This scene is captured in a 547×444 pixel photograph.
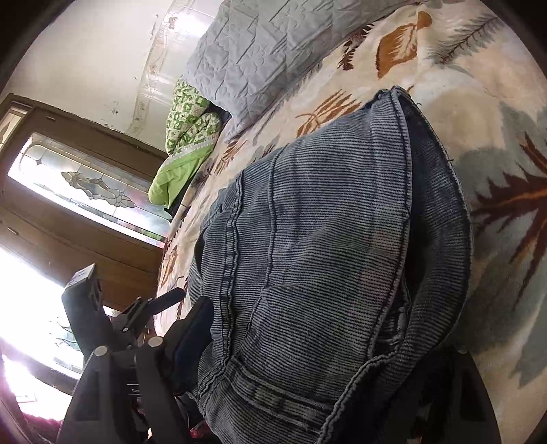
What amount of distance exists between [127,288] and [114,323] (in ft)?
3.103

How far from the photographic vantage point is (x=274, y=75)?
1.073 feet

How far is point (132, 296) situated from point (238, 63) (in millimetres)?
1141

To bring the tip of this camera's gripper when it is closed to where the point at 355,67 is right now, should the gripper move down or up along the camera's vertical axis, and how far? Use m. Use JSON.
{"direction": "up", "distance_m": 0.272}

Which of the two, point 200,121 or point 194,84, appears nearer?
point 194,84

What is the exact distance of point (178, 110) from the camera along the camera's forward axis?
0.598m

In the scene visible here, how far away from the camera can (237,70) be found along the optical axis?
0.359m

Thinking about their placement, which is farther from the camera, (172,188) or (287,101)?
(172,188)

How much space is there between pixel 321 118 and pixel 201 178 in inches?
21.37

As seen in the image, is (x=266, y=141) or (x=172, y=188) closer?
(x=266, y=141)

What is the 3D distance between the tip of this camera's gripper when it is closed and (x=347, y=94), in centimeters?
23.3

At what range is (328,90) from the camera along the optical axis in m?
0.230

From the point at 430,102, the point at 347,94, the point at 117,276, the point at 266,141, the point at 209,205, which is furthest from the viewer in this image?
the point at 117,276

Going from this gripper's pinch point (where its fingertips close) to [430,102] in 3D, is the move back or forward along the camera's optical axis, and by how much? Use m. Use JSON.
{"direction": "back", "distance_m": 0.050}

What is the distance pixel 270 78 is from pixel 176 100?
53.3 cm

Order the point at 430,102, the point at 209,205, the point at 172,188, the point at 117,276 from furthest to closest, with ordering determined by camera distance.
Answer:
the point at 117,276
the point at 172,188
the point at 209,205
the point at 430,102

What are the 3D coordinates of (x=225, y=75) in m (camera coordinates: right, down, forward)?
(-0.126, -0.405, 0.386)

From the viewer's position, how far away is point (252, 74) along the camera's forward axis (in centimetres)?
34.2

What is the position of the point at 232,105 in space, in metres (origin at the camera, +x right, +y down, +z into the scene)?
(-0.105, -0.319, 0.410)

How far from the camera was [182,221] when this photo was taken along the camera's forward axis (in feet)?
2.197

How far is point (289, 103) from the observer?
0.318m

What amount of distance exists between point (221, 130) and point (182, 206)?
0.969 feet

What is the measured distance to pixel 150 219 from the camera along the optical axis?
3.520 ft

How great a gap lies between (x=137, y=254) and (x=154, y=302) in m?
0.962

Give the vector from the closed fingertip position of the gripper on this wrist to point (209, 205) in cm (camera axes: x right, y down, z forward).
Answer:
(-15.0, -11.6, 31.2)

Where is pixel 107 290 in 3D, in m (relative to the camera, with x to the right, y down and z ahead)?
(-0.905, 0.262, 0.827)

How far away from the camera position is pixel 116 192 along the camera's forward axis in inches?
36.70
